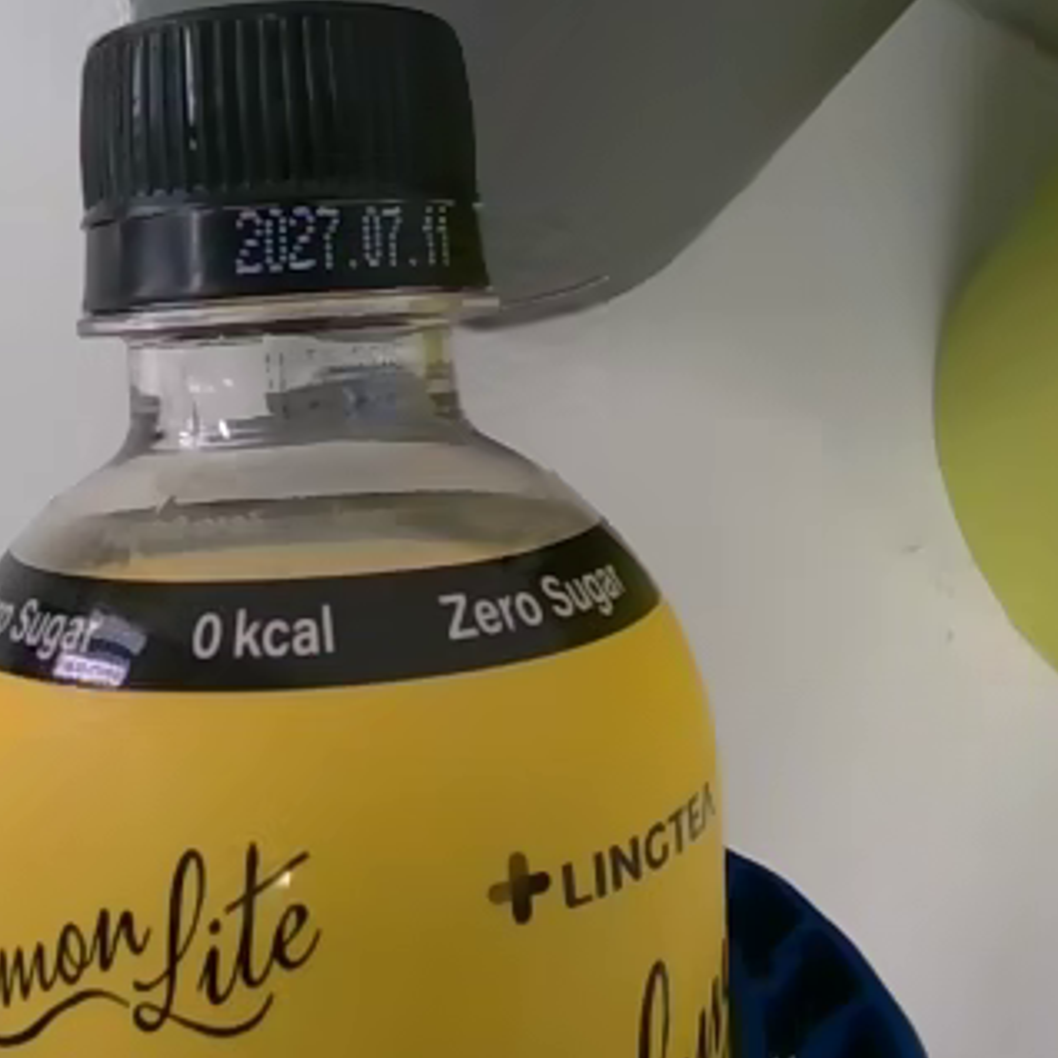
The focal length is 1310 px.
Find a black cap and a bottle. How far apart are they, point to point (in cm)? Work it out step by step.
Black cap: at (224, 148), depth ≈ 9.9 cm
Bottle: at (327, 903), depth ≈ 8.4 cm
Offset in the image plane ≈ 5.2 cm
Depth offset = 9.9 - 8.4 = 1.5 cm
Straight-line distance = sqrt(offset in the image plane^2 + depth offset^2) = sqrt(5.2^2 + 1.5^2) = 5.4 cm
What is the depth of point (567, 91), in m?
0.223
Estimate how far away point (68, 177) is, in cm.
31.8
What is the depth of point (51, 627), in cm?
9.5
